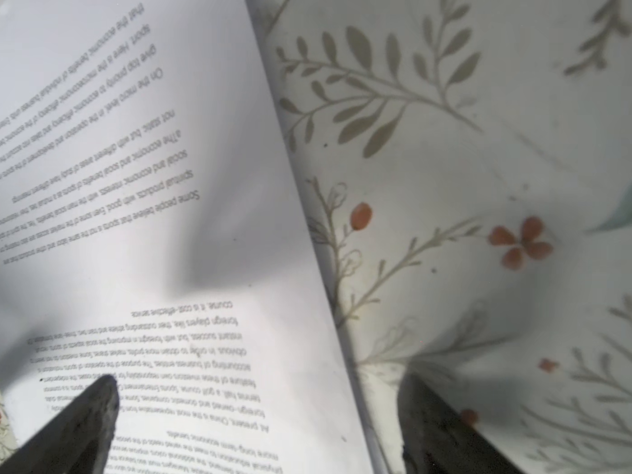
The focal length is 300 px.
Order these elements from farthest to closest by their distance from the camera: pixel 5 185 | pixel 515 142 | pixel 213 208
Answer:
pixel 5 185, pixel 213 208, pixel 515 142

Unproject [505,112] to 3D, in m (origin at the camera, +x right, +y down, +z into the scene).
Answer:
(0.044, -0.028, 0.081)

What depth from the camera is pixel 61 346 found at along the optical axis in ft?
0.462

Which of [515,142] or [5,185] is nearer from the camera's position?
[515,142]

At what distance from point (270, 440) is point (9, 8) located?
7.74 inches

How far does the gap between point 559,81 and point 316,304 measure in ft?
0.259

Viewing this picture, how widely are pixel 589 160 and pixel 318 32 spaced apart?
7.0 centimetres

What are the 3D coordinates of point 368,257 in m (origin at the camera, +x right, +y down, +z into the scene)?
(0.015, 0.006, 0.096)

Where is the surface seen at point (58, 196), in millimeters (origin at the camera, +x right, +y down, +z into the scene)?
(-116, -17, 117)

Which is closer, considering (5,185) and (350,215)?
(350,215)

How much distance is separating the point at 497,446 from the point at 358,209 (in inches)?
2.96

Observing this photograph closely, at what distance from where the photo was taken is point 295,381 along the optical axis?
0.111 metres

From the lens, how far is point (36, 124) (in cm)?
11.1

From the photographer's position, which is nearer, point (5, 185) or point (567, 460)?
point (567, 460)

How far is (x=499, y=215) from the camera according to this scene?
0.087m

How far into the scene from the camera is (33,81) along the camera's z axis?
106 millimetres

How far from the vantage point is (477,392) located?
3.92 inches

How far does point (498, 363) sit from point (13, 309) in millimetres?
223

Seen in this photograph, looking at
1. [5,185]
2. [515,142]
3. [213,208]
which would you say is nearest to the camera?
[515,142]

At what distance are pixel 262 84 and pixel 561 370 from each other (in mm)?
109

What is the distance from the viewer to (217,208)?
10.3 cm

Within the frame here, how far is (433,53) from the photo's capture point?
80 mm

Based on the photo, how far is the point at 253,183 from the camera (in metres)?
0.098
